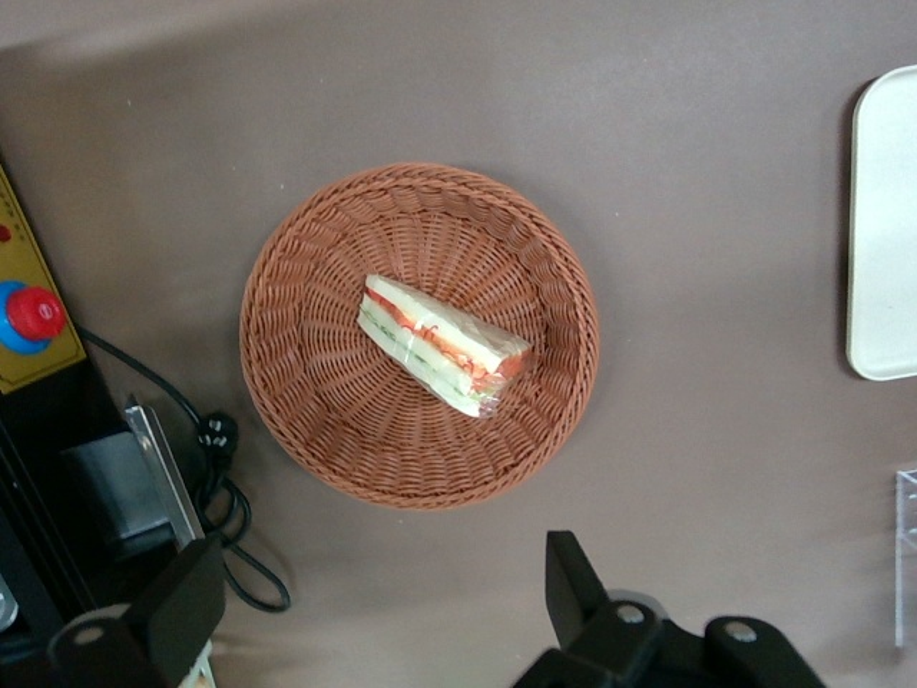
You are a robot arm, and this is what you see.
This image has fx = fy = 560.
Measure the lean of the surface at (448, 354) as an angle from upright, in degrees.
46
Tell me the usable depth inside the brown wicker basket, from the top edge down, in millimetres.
47
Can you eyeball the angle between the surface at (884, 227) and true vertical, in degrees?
89
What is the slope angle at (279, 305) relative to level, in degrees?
60
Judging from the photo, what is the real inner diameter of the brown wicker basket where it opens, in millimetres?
268
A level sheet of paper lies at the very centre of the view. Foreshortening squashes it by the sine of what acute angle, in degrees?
76
